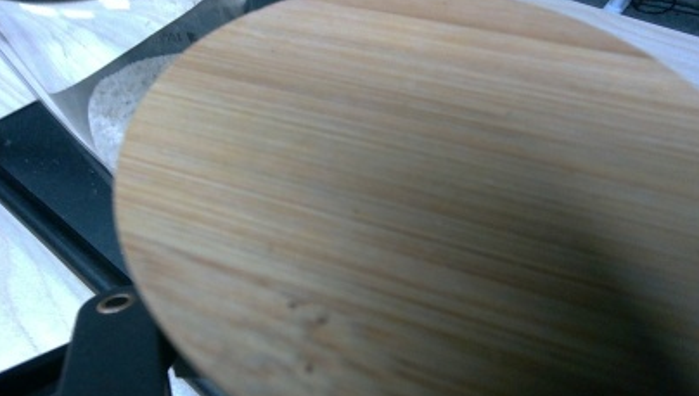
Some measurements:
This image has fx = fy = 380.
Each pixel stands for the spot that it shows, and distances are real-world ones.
[request] Give me the direct distance from the spot at pixel x=2, y=144 to the spot at pixel x=696, y=71.
[reply] Approx. 14.3 inches.
[request] What depth would a depth sensor at the camera report for the spot at pixel x=12, y=312?
[reply] Approx. 5.1 inches.
[request] Which of these is closer to the viewer: the spot at pixel x=646, y=25 or the spot at pixel x=14, y=151?
[reply] The spot at pixel x=14, y=151.
[request] Depth comparison between the spot at pixel x=70, y=287 and the spot at pixel x=696, y=71: which is farther?
[reply] The spot at pixel x=696, y=71.
[request] What distance is there between the spot at pixel x=12, y=312 and the spot at pixel x=70, y=287?
[reply] Approx. 0.7 inches.
[request] Camera-wise, the spot at pixel x=40, y=338 or the spot at pixel x=2, y=144, which is closer?
[reply] The spot at pixel x=40, y=338.
